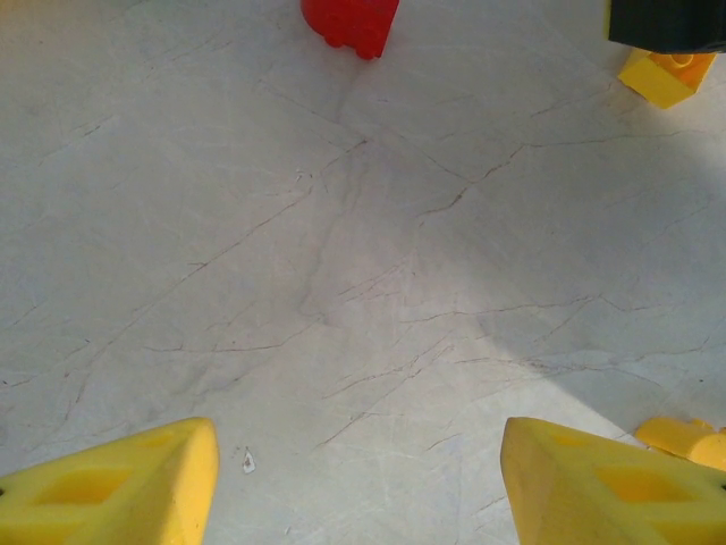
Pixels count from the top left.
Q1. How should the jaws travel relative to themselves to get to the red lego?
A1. Left 1 millimeter, up 86 millimeters, forward 159 millimeters

